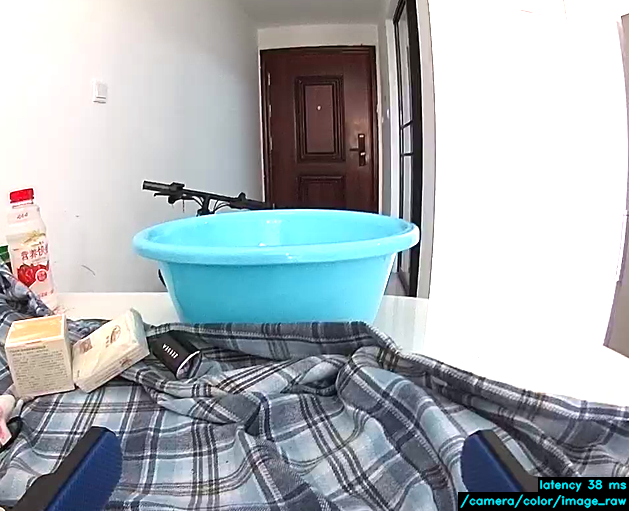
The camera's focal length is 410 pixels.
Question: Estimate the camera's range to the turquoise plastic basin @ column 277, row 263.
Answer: About 29.6 cm from the camera.

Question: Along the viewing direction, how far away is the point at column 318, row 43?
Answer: Approximately 388.1 cm.

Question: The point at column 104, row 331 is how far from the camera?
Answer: Maybe 33.4 cm.

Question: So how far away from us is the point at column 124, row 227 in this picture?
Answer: Roughly 156.2 cm.

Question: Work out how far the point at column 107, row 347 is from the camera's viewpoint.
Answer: 31.3 cm.

